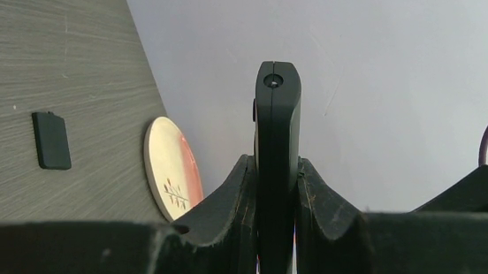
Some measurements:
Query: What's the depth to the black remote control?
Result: ~95mm
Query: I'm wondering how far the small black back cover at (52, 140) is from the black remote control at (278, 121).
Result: ~338mm
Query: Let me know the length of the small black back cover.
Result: ~60mm
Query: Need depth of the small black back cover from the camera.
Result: ~343mm
